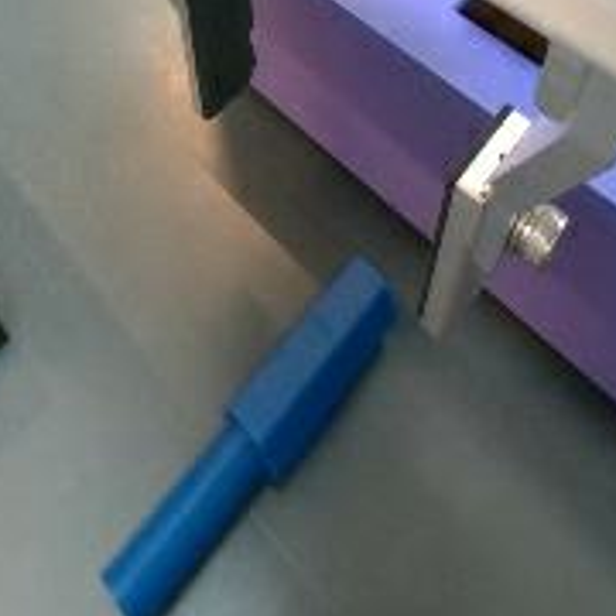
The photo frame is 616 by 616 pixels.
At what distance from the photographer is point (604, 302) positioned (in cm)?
15.1

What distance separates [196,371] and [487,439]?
9.3cm

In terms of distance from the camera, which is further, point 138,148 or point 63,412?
point 138,148

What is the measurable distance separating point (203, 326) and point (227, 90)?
0.198ft

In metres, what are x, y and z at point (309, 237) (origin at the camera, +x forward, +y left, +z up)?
(0.195, -0.001, 0.019)

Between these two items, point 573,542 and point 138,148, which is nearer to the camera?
point 573,542

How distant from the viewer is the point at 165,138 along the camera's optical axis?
214 millimetres

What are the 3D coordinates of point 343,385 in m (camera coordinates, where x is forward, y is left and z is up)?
(0.159, -0.011, -0.017)

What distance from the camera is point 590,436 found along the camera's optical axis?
16.7 cm

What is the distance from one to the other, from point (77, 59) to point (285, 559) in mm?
185

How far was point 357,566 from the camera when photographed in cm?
14.9

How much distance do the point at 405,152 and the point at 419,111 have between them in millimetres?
15

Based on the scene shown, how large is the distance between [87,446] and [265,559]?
0.060 metres

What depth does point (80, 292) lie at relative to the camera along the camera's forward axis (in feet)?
0.600

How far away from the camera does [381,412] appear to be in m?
0.168

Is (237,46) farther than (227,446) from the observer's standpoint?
Yes

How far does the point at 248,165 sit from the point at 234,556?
11.1 centimetres

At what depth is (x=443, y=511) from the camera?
0.156 m

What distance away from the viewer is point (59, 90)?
0.734ft

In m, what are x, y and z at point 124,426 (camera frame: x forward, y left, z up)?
(0.164, 0.057, -0.027)

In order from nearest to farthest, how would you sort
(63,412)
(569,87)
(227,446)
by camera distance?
(569,87) → (227,446) → (63,412)

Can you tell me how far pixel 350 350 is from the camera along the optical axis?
15.9 centimetres

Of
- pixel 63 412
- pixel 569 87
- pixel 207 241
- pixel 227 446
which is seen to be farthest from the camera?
pixel 207 241
